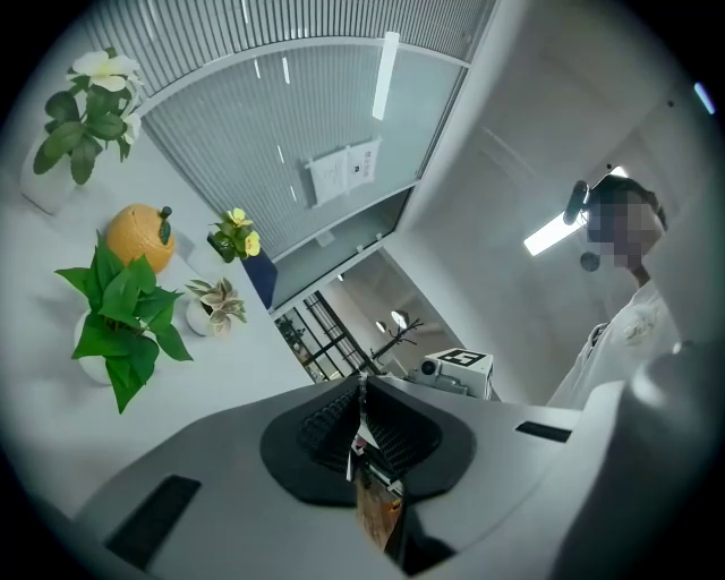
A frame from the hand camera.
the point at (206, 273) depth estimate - 0.298 m
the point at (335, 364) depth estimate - 2.497 m
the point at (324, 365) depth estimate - 2.479 m
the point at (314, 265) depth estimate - 2.134 m
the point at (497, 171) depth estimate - 1.320 m
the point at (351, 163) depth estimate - 0.882 m
